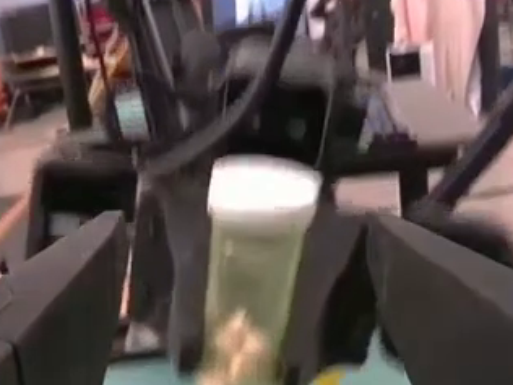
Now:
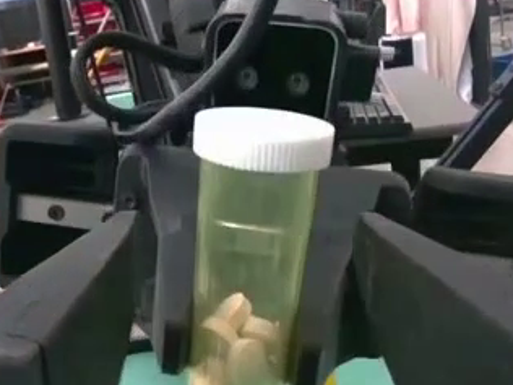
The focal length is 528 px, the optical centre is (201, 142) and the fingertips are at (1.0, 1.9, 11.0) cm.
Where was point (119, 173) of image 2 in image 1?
[139, 205]
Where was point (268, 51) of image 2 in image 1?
[271, 102]
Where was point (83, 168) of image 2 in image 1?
[108, 194]
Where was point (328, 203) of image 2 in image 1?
[316, 240]
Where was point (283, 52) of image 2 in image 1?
[283, 102]
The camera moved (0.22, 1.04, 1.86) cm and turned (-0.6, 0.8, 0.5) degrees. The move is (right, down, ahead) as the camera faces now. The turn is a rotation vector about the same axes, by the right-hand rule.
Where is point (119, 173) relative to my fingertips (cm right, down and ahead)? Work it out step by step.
Match in image 1: (139, 205)
Lens distortion: small
With the camera's turn undone = (139, 205) rotated by (0.6, -0.8, -0.5) degrees = (132, 200)
Disparity in y = 200 - 173 = 27 px
Pixels from centre = 200 - 142 = 58 px
Depth = (focal length · move down - pixels from centre · move ahead) / disparity = (528 · 1.04 - 58 · 1.86) / 27 = (549.12 - 107.88) / 27 = 441.24 / 27 = 16.3 cm
Right of the camera = (x - centre x) · depth / focal length = (119 - 201) · 16.3 / 528 = -2.5 cm
Down from the camera = (y - centre y) · depth / focal length = (173 - 142) · 16.3 / 528 = 1.0 cm
From the fingertips = (right, down, depth) - fingertips = (-2.5, 1.0, 16.3) - (1.0, 1.9, 11.0) = (-3.5, -0.9, 5.3) cm
If I closed now, would that point be between the fingertips? no
